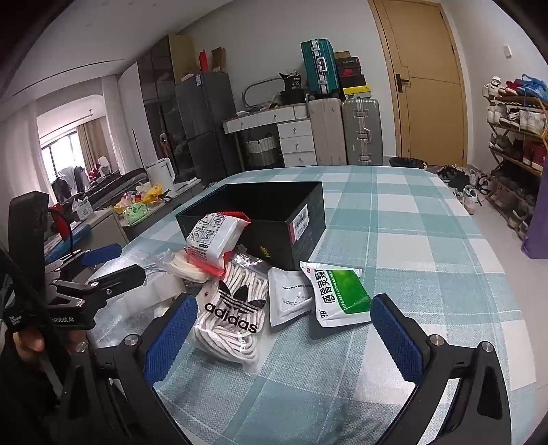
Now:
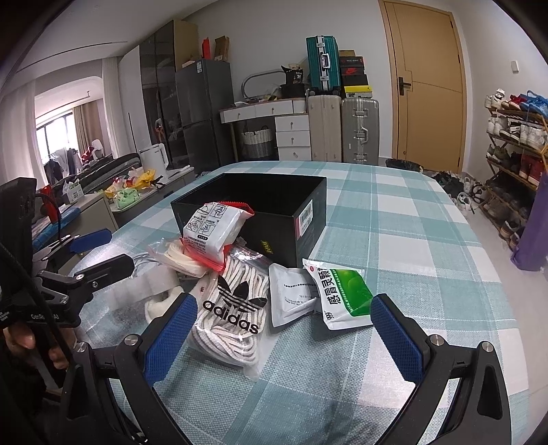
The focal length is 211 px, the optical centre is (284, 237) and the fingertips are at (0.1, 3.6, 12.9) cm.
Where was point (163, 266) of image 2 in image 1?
[170, 274]
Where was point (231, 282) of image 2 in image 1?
[232, 286]
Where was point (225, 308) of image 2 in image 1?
[225, 310]
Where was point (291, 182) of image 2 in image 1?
[287, 190]
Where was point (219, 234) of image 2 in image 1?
[218, 242]
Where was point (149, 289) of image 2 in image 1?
[157, 296]
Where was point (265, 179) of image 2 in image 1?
[263, 188]
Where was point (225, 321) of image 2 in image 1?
[226, 322]
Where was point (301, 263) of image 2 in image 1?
[298, 265]
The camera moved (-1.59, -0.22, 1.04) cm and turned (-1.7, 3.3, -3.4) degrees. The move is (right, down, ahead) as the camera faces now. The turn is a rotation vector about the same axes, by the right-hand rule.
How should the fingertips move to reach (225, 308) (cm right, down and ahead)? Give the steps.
In image 1: (225, 310)
Lens distortion: small
Without the rotation = (225, 310) rotated by (1.7, -3.3, 3.4) degrees = (208, 300)
Shift in x = 208 - 225 = -17 px
Pixels from centre = 208 - 284 = -76 px
Depth = (focal length * move right - pixels from centre * move ahead) / shift = (211 * (-1.59) - (-76) * 1.04) / (-17) = (-335.49 - (-79.04)) / (-17) = -256.45 / (-17) = 15.1 cm
Right of the camera ≈ -4.5 cm
Down from the camera ≈ 5.5 cm
Offset = (right, down, depth) - fingertips = (-4.5, 5.5, 15.1) - (0.1, 3.6, 12.9) = (-4.6, 1.9, 2.2) cm
Between the fingers? no
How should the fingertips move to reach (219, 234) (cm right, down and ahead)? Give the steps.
In image 1: (218, 242)
Lens distortion: small
Without the rotation = (218, 242) rotated by (1.7, -3.3, 3.4) degrees = (204, 231)
Shift in x = 204 - 219 = -15 px
Pixels from centre = 204 - 284 = -80 px
Depth = (focal length * move right - pixels from centre * move ahead) / shift = (211 * (-1.59) - (-80) * 1.04) / (-15) = (-335.49 - (-83.2)) / (-15) = -252.29 / (-15) = 16.8 cm
Right of the camera ≈ -5.4 cm
Down from the camera ≈ -0.2 cm
Offset = (right, down, depth) - fingertips = (-5.4, -0.2, 16.8) - (0.1, 3.6, 12.9) = (-5.5, -3.8, 3.9) cm
Between the fingers? no
